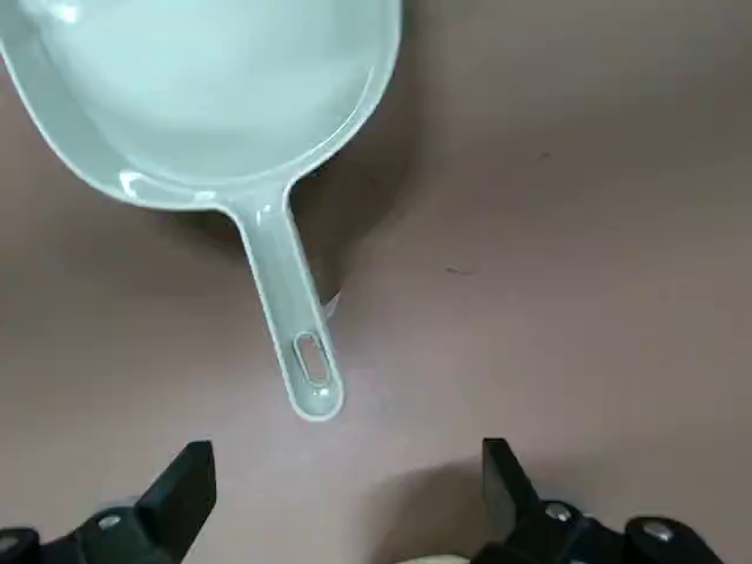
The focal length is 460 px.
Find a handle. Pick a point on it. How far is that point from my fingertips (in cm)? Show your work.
Where the fingertips would meet: pixel (352, 443), depth ≈ 15.6 cm
Handle: pixel (262, 214), depth ≈ 26.1 cm
Forward = object depth − fingertip depth = 26.1 − 15.6 = 10.5 cm
Right of the fingertips ≈ -5.7 cm
Down from the fingertips ≈ -9.5 cm
Total distance = √(forward² + right² + down²) = √(10.5² + (-5.7)² + (-9.5)²) = 15.3 cm
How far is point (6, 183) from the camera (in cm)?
30.1
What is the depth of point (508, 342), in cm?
33.3
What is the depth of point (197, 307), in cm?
32.3
